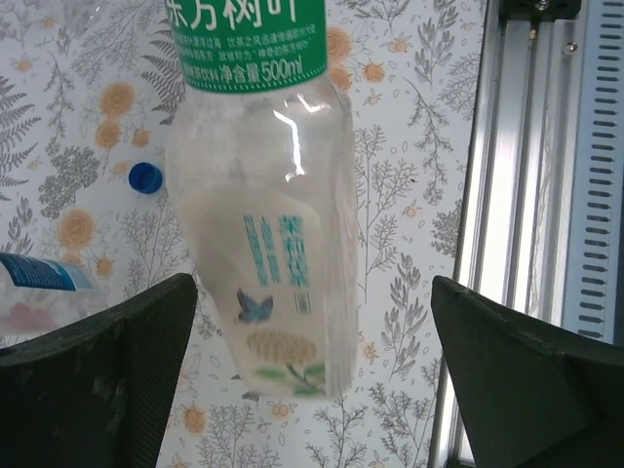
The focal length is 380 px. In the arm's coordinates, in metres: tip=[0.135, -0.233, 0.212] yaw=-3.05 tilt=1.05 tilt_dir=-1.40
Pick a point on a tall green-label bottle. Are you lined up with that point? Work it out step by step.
Tall green-label bottle: at (260, 161)
Spot straight below the gripper: (311, 282)
Error right in the image ≈ -0.005 m
Error up in the image ≈ 0.029 m
Image right, in the arm's axes = (cos(yaw), sin(yaw)) = (cos(-3.05), sin(-3.05)) = (-0.996, -0.091)
Image up, in the arm's axes = (-sin(yaw), cos(yaw)) = (0.091, -0.996)
Move = error right × image right + error up × image up = -0.005 × (-0.996, -0.091) + 0.029 × (0.091, -0.996) = (0.008, -0.028) m
Goal = tip + move = (0.135, -0.233) + (0.008, -0.028) = (0.143, -0.261) m
Length of the move = √(0.008² + (-0.028)²) = 0.029 m
Lined up (within 0.02 m)? 0.029 ≥ 0.02, so no
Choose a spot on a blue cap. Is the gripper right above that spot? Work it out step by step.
Blue cap: at (146, 175)
Spot straight below the gripper: (311, 282)
Error right in the image ≈ -0.199 m
Error up in the image ≈ 0.117 m
Image right, in the arm's axes = (cos(yaw), sin(yaw)) = (cos(-3.05), sin(-3.05)) = (-0.996, -0.091)
Image up, in the arm's axes = (-sin(yaw), cos(yaw)) = (0.091, -0.996)
Move = error right × image right + error up × image up = -0.199 × (-0.996, -0.091) + 0.117 × (0.091, -0.996) = (0.209, -0.098) m
Goal = tip + move = (0.135, -0.233) + (0.209, -0.098) = (0.344, -0.331) m
Length of the move = √(0.209² + (-0.098)²) = 0.231 m
Lined up (within 0.02 m)? 0.231 ≥ 0.02, so no
